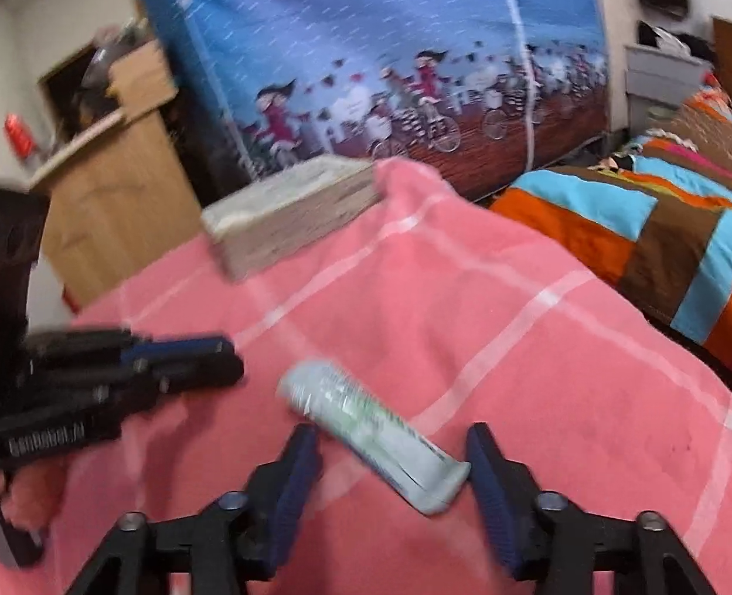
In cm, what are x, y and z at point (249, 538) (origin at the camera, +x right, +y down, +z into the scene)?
(-2.6, 5.1, 6.2)

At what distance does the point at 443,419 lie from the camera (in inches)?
4.62

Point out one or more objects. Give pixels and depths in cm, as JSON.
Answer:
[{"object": "flattened pale blue-green tube", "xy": [361, 417], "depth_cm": 12.0}, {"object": "wooden cabinet", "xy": [115, 200], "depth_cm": 64.0}]

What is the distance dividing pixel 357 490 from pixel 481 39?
3.161 ft

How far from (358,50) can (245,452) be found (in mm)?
739

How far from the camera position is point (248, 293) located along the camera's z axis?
211 mm

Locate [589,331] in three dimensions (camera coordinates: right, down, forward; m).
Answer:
(0.092, 0.012, 0.128)

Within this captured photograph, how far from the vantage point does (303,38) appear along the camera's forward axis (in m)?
0.552

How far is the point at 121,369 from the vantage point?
0.387ft

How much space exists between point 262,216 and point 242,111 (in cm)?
50.4

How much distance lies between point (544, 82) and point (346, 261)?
104.9 cm

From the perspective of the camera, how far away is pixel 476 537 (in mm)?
84

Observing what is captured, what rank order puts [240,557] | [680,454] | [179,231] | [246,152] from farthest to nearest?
[179,231]
[246,152]
[680,454]
[240,557]

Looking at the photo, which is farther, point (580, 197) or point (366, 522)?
point (580, 197)

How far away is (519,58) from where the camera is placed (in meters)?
0.763

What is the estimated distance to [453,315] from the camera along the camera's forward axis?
15.5cm

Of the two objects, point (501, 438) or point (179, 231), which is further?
point (179, 231)

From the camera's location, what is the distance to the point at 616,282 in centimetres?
30.2
